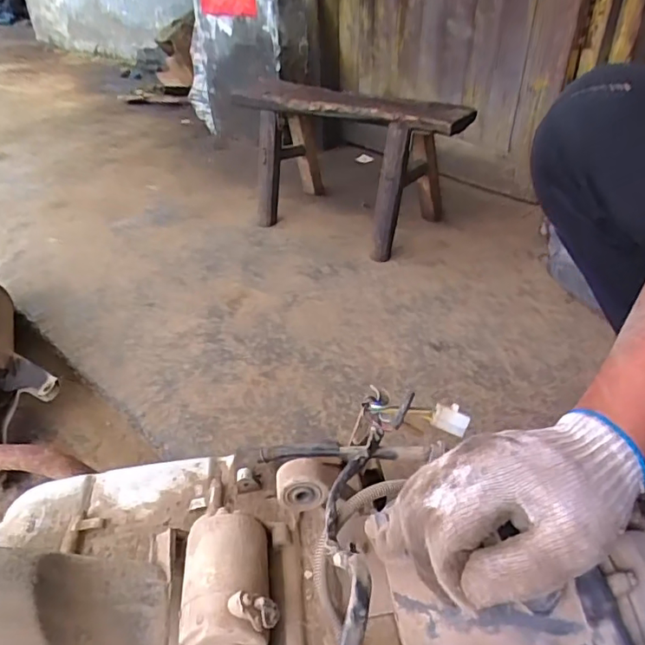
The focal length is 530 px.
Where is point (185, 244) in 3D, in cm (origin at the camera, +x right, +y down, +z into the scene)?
(-30.7, -17.7, 119.5)

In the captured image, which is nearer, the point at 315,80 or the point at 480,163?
the point at 480,163

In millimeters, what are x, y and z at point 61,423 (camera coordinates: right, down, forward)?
(-405, 156, 821)

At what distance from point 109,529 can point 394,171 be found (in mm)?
792

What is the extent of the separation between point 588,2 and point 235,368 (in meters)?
0.97

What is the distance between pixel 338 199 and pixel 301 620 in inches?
44.31

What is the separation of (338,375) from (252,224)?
0.57 metres

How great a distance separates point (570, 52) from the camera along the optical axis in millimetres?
1089

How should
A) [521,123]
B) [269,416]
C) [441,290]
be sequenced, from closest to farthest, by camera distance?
1. [269,416]
2. [441,290]
3. [521,123]

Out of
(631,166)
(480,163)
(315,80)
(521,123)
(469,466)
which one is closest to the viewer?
(469,466)

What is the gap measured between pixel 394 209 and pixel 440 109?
7.91 inches

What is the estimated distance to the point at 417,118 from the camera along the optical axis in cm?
95.1

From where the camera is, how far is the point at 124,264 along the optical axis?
1127mm

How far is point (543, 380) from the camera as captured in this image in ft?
2.50

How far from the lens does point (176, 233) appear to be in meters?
1.24

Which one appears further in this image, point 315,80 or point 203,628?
point 315,80

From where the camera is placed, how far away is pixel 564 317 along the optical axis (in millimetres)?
891

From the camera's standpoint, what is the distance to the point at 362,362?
83.2cm

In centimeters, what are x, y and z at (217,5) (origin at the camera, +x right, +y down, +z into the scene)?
(-32.2, -96.8, 162.1)

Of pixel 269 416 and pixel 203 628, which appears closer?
pixel 203 628

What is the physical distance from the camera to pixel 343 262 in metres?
1.09

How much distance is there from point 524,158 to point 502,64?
21.1 cm

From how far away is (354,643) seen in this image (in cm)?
25.0
